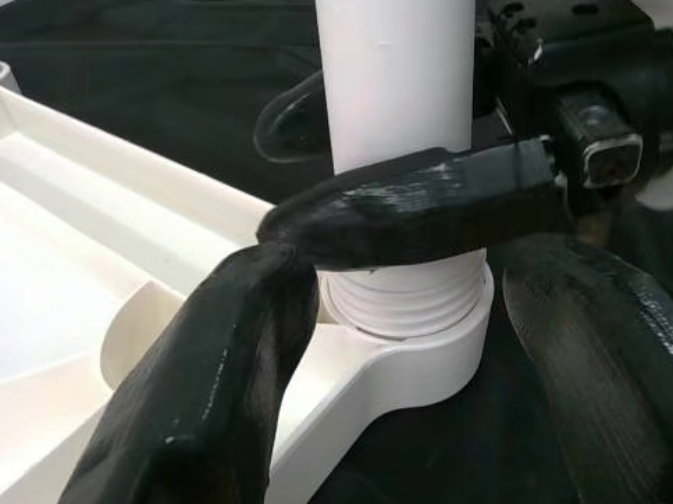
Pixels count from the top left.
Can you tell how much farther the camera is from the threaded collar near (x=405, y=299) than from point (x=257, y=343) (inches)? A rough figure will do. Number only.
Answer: 4
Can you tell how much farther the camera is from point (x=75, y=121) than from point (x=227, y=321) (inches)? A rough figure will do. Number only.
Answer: 9
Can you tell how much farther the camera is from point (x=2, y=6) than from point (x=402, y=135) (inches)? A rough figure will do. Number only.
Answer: 15
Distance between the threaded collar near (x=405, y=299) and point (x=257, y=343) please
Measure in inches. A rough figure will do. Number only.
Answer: 4
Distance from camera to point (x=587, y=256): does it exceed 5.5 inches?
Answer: no
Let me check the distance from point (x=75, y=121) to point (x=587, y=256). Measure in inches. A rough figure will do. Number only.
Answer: 11
